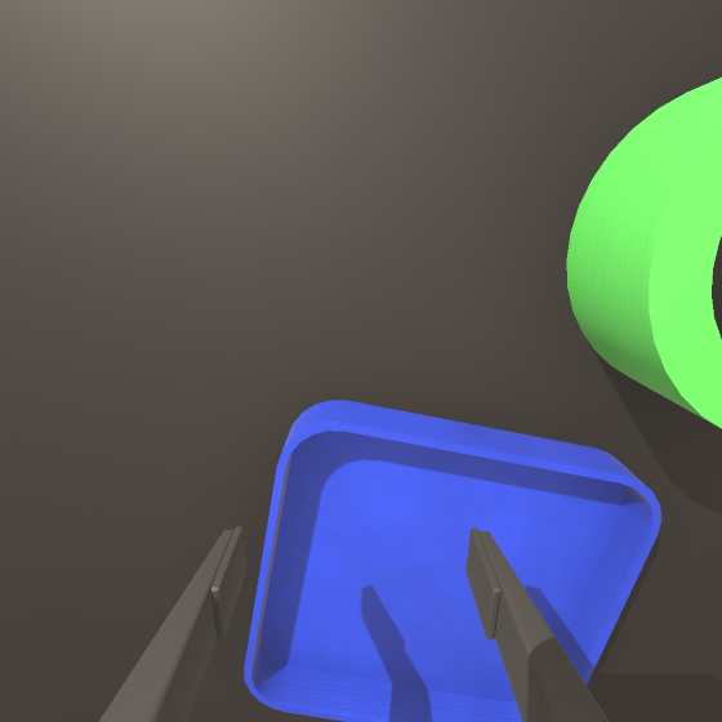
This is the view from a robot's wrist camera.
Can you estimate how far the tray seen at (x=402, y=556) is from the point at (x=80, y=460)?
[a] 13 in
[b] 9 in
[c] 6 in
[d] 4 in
c
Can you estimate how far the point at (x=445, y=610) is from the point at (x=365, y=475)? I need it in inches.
3 in
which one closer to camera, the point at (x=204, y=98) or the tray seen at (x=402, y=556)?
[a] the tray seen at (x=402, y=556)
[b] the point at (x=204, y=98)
b
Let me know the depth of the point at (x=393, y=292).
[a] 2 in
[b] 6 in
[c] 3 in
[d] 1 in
b
